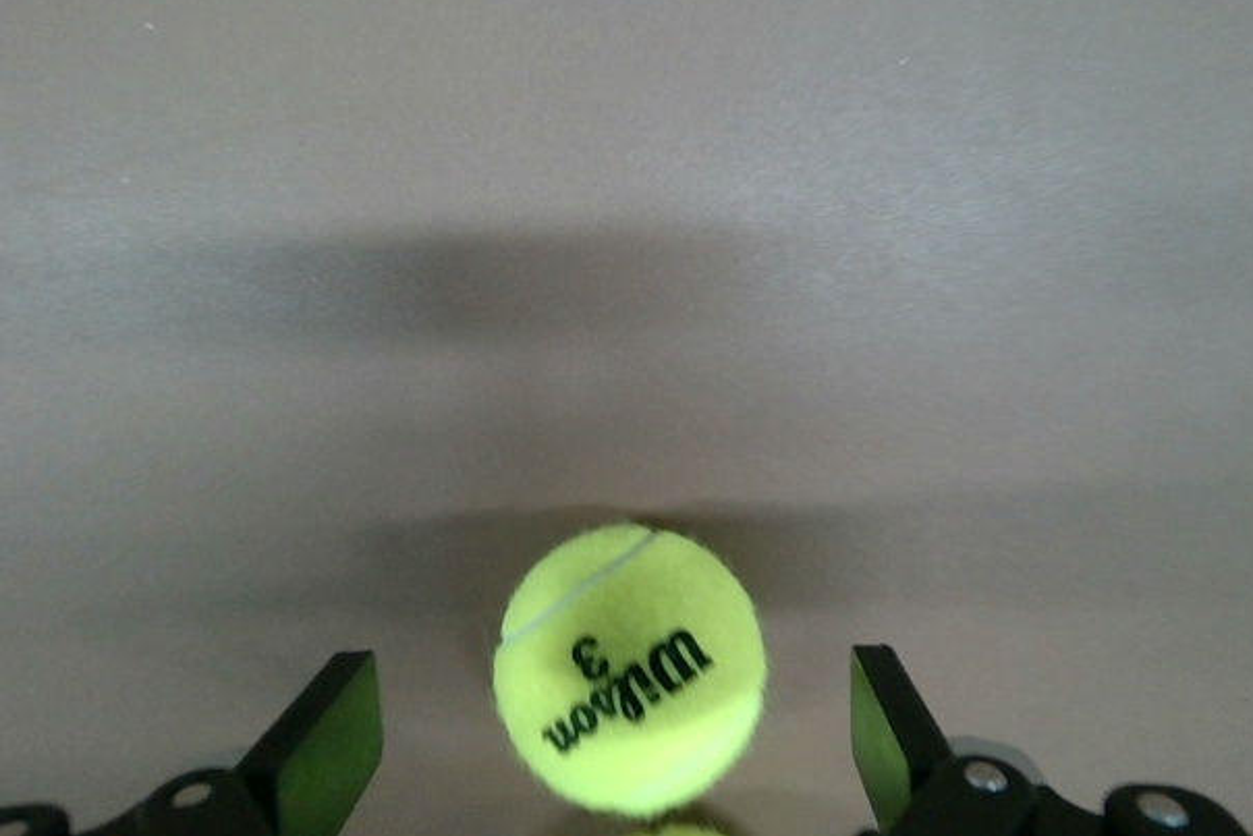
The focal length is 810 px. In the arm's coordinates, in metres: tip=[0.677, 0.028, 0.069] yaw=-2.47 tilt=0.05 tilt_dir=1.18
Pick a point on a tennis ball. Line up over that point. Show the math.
Tennis ball: pixel (629, 664)
Spot straight below the gripper: (627, 606)
Offset right in the picture ≈ 0.000 m
Offset up in the picture ≈ -0.011 m
Picture right, in the arm's axes = (cos(yaw), sin(yaw)) = (cos(-2.47), sin(-2.47)) = (-0.783, -0.622)
Picture up, in the arm's axes = (-sin(yaw), cos(yaw)) = (0.622, -0.783)
Move = offset right × picture right + offset up × picture up = 0.000 × (-0.783, -0.622) + (-0.011) × (0.622, -0.783) = (-0.007, 0.009) m
Target = tip + move = (0.677, 0.028) + (-0.007, 0.009) = (0.670, 0.037) m
Distance to move = √((-0.007)² + 0.009²) = 0.011 m
Lined up before the move (within 0.02 m)? 0.011 < 0.02, so yes
